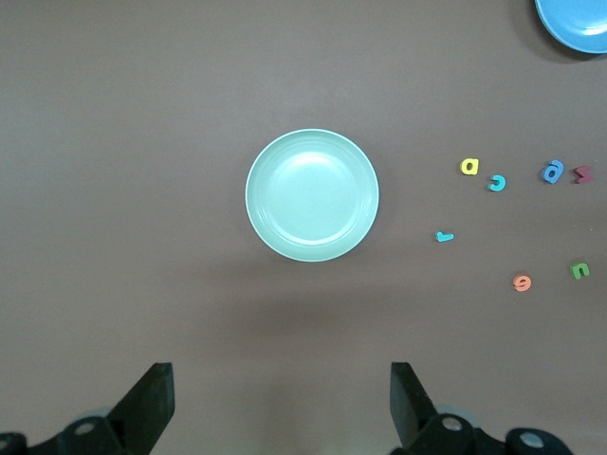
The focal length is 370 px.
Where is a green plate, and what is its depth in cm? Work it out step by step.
Location: (313, 195)
Endpoints: (245, 195), (378, 195)
Apparent size = 378 - 245 = 133 px
True size: about 19.8 cm
Depth = focal length * true size / apparent size = 370 * 19.8 / 133 = 55.1 cm
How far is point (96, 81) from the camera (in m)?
0.538
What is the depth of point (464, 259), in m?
0.587
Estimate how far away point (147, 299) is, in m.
0.595
